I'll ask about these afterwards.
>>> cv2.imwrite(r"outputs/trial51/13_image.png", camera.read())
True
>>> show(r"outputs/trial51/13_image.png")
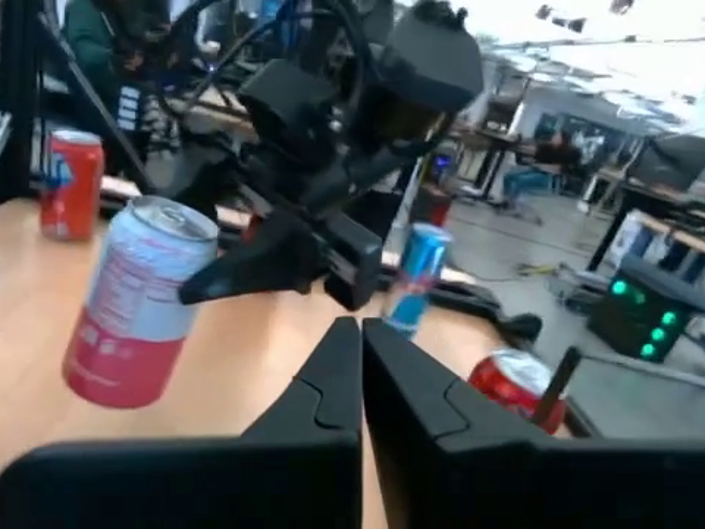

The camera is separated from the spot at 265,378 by 0.44 m.
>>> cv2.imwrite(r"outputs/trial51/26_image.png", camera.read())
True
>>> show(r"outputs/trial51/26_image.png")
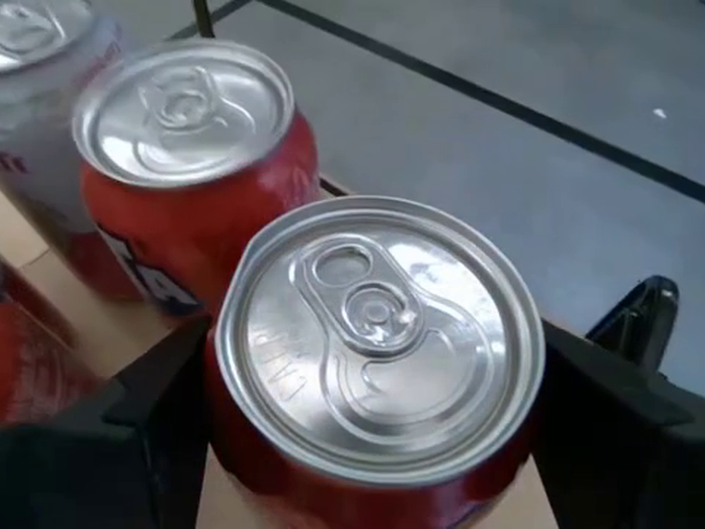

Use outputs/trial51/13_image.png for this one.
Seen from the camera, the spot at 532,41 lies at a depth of 4.74 m.
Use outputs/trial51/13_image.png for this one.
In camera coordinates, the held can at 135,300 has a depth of 0.25 m.
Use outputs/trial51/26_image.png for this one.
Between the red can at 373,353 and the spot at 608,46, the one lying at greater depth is the spot at 608,46.
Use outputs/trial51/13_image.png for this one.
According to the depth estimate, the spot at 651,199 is 3.68 m from the camera.
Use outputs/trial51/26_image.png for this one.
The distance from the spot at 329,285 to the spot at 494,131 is 1.59 m.
